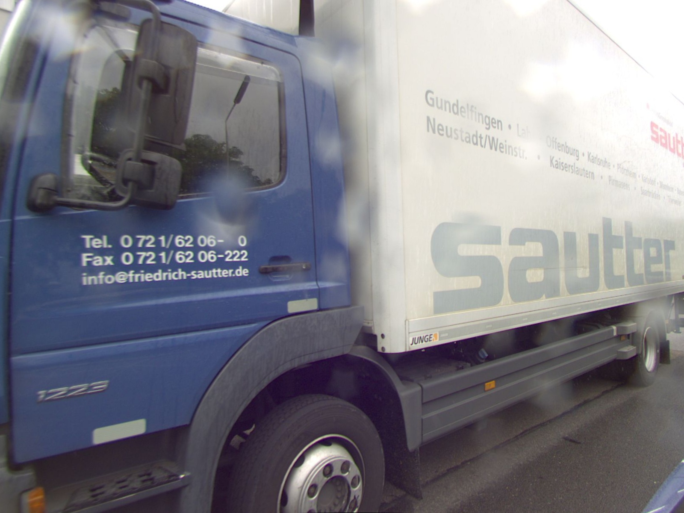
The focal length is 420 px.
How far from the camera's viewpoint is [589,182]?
372 centimetres

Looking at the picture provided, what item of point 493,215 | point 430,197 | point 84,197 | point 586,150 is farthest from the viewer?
point 586,150

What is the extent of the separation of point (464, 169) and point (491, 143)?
378 millimetres

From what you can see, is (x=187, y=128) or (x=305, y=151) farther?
(x=305, y=151)

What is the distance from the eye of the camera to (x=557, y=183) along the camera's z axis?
333 centimetres

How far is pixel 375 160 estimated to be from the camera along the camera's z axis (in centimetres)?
228

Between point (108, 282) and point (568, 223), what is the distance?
3.33 m

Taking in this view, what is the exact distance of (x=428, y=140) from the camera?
7.84 ft

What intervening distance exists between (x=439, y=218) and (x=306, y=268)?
2.89 feet

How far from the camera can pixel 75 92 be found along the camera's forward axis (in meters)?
1.60

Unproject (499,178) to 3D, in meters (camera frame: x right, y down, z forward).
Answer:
(1.07, -0.51, 2.84)

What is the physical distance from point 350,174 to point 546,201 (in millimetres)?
1703

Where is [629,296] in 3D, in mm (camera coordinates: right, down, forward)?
(2956, 390, 4276)

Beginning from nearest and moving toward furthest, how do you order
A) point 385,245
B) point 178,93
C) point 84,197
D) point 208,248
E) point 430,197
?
1. point 178,93
2. point 84,197
3. point 208,248
4. point 385,245
5. point 430,197

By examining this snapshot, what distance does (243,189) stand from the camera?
1.85 m

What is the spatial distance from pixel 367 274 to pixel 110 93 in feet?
5.47

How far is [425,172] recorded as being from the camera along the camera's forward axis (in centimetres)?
239

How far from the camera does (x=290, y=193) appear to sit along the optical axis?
194 cm

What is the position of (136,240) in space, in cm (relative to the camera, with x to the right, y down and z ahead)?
(-75, -6, 158)

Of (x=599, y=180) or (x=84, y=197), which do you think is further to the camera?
(x=599, y=180)

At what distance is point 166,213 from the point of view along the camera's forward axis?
1650 mm

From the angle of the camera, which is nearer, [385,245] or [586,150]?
[385,245]

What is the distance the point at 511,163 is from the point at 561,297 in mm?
1170
